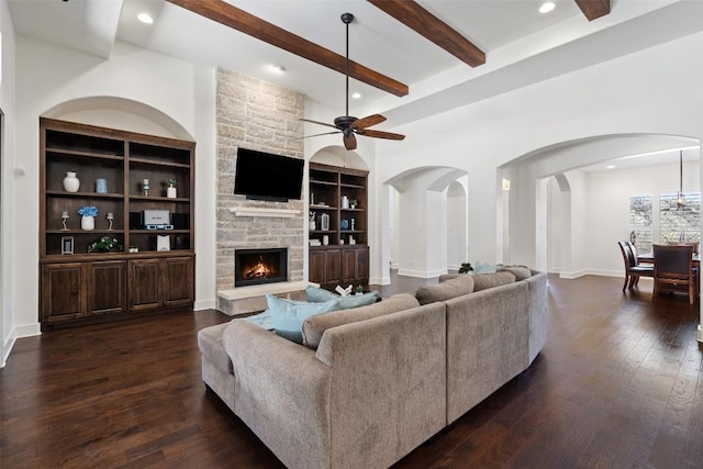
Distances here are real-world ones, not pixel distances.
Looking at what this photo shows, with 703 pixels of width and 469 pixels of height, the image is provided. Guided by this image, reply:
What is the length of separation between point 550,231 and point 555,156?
11.2ft

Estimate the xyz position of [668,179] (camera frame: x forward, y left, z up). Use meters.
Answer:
(8.34, -7.69, 1.33)

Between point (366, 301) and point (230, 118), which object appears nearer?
point (366, 301)

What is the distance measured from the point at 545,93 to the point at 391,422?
525cm

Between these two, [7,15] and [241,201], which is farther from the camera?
[241,201]

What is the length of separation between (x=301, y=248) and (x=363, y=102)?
3.06 m

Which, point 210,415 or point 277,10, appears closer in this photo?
point 210,415

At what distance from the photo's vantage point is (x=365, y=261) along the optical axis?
7.79m

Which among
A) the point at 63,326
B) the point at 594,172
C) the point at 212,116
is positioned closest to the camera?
the point at 63,326

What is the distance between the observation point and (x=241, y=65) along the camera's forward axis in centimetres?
521

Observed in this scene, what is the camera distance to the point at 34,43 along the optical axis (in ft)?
13.4

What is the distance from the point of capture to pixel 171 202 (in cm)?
552

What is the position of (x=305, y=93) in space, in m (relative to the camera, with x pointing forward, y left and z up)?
(6.25, 0.83, 2.56)

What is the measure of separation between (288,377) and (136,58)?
514 cm

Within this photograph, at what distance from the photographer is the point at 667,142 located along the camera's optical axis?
5441 millimetres

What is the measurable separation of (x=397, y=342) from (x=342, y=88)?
520 cm

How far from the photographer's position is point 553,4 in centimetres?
375

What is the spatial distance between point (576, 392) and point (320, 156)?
6234mm

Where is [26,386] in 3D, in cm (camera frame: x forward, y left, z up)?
(274, 259, -121)

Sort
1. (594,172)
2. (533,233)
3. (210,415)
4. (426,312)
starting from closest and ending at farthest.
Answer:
(426,312)
(210,415)
(533,233)
(594,172)

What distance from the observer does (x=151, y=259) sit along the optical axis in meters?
4.93

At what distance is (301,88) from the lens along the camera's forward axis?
600 centimetres

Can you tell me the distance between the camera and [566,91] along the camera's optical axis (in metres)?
4.89
